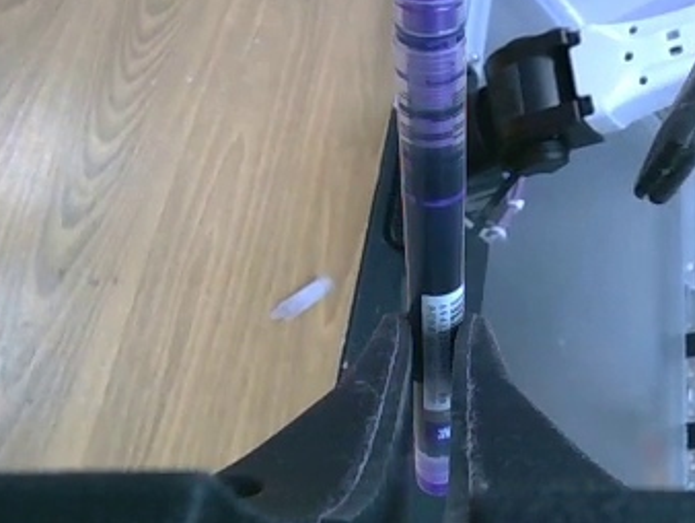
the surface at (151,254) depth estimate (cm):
44
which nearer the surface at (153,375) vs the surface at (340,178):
surface at (153,375)
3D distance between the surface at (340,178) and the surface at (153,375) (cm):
19
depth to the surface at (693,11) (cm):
47
